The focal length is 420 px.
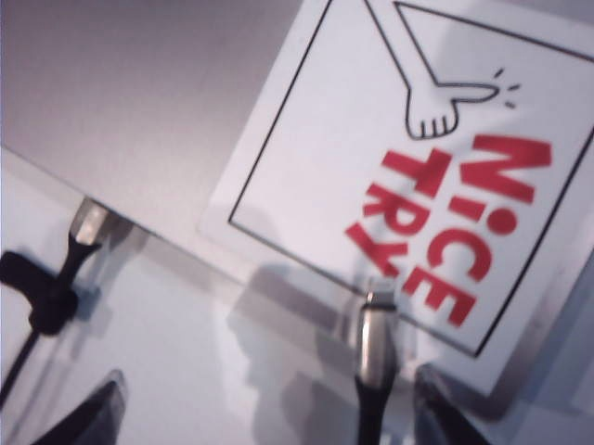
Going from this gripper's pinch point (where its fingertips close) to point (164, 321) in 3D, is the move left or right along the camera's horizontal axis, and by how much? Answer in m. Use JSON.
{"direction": "left", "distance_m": 0.041}

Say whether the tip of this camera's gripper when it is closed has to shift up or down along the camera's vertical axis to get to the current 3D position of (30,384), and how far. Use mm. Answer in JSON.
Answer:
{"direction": "down", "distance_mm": 26}

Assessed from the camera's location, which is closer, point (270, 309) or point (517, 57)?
point (517, 57)

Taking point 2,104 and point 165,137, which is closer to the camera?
point 165,137

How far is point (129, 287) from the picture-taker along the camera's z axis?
0.16 metres

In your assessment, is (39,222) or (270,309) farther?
(39,222)

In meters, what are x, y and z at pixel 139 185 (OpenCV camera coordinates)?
(-0.053, -0.012, 0.136)

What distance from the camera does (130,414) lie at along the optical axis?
15.2 cm

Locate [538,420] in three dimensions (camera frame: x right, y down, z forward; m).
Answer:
(0.062, 0.052, 0.112)

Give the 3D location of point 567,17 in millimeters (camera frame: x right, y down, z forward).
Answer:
(63, -50, 102)

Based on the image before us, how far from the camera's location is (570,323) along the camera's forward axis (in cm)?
11.1

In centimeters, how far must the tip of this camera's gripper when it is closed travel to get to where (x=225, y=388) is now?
5.3

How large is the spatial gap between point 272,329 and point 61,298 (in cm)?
8.1

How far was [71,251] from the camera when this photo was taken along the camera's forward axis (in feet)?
0.50

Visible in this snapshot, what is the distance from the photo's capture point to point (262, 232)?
0.12 metres

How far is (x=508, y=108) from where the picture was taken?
0.10m

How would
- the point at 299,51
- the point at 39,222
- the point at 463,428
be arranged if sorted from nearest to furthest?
the point at 463,428
the point at 299,51
the point at 39,222

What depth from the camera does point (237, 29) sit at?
0.13m

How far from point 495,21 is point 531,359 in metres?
0.08

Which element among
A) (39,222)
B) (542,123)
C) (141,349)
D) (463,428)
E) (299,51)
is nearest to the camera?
(463,428)

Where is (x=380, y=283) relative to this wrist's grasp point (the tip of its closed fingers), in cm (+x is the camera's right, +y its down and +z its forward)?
(2.8, -2.3, 1.1)

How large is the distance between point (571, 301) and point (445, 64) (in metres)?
0.07

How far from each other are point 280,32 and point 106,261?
10.6cm

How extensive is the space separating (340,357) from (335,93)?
0.08m

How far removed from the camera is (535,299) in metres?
0.10

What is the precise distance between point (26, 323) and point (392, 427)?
0.15 meters

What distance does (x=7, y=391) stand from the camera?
15.6 centimetres
